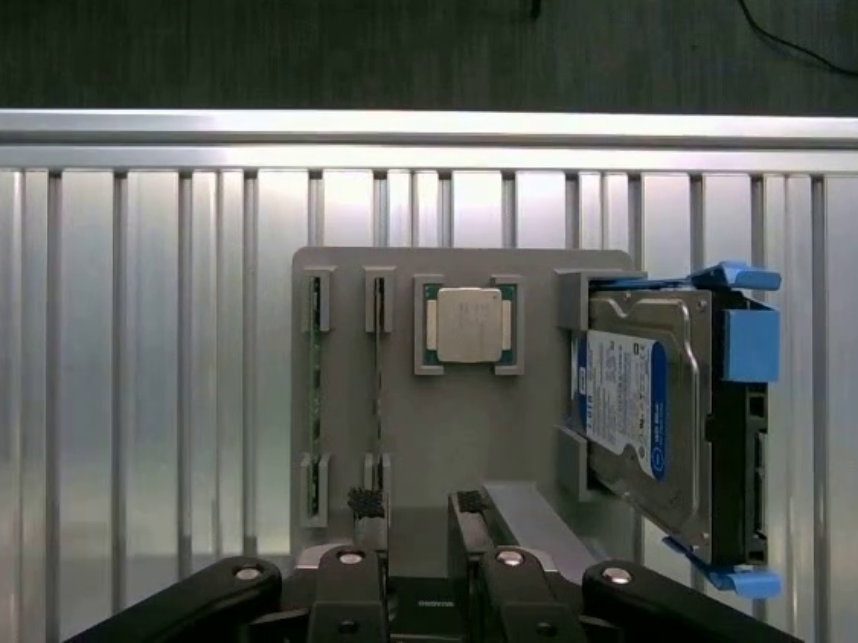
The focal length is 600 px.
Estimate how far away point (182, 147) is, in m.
0.37
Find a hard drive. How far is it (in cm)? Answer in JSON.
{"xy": [645, 367], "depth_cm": 26.5}
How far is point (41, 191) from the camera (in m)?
0.36
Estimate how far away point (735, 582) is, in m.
0.21
